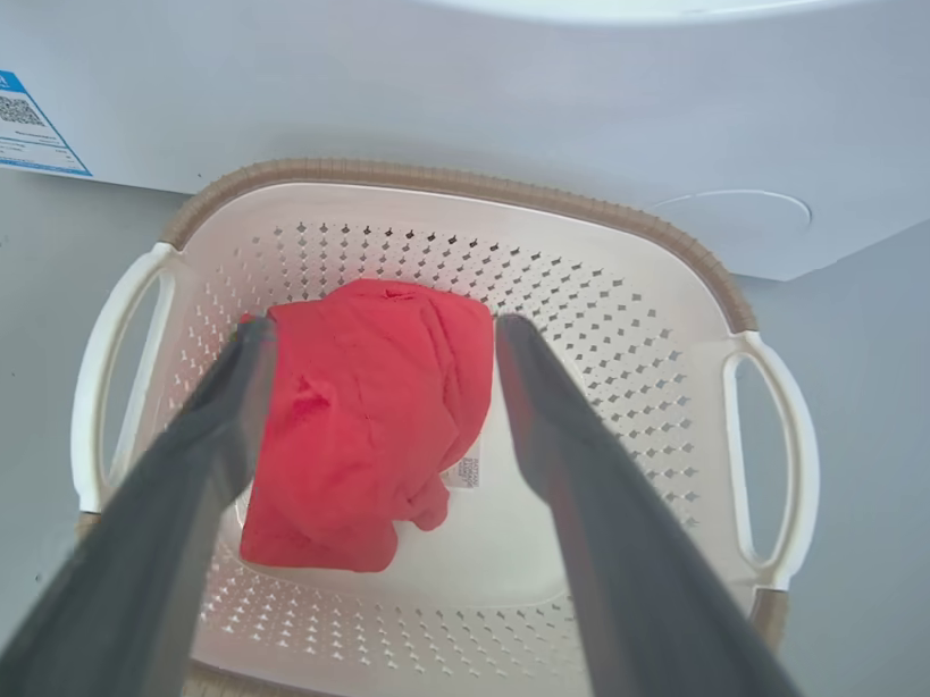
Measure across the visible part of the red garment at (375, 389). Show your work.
Physical size ~ 17.6 cm
Endpoints: (353, 571), (389, 281)
Apparent size = sqrt((389 - 353)**2 + (571 - 281)**2) = 292 px
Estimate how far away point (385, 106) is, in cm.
28.2
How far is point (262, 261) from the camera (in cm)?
33.3
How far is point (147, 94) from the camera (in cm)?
29.7
